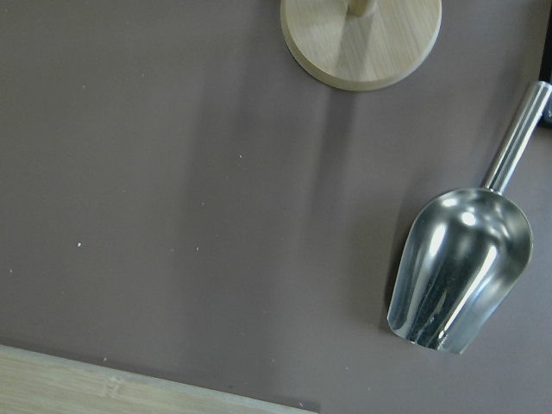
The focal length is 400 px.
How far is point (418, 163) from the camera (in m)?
0.372
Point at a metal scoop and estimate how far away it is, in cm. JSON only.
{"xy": [456, 267], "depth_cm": 34.1}
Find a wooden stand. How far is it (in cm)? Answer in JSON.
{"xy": [360, 39], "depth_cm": 37.3}
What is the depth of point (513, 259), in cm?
32.9
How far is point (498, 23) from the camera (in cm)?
37.8
